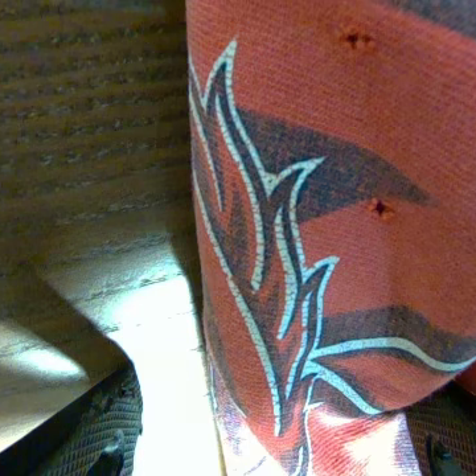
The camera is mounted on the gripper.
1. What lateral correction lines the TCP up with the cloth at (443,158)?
2.4 cm right
